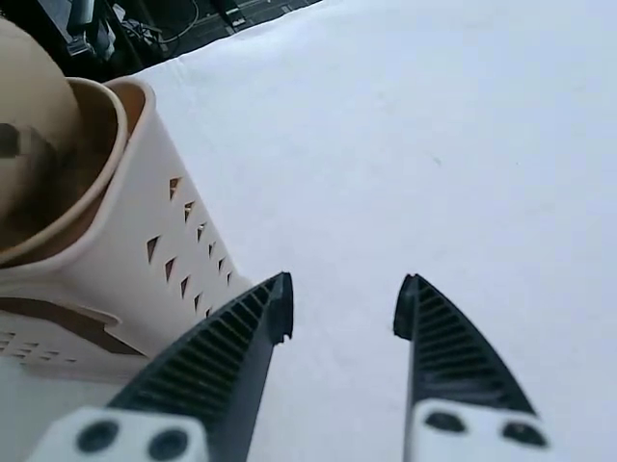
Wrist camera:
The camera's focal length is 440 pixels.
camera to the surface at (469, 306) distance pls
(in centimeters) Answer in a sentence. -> The surface at (469, 306) has a depth from the camera of 25.1 cm.
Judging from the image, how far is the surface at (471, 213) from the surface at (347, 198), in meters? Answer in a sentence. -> A straight line from the surface at (471, 213) to the surface at (347, 198) would be 0.081 m long.
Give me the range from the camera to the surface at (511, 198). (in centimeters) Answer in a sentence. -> The range from the camera to the surface at (511, 198) is 28.3 cm.
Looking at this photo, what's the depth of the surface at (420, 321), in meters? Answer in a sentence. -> The surface at (420, 321) has a depth from the camera of 0.109 m.
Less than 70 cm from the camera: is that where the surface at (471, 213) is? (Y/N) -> Y.
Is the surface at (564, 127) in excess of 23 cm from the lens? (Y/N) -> Y.
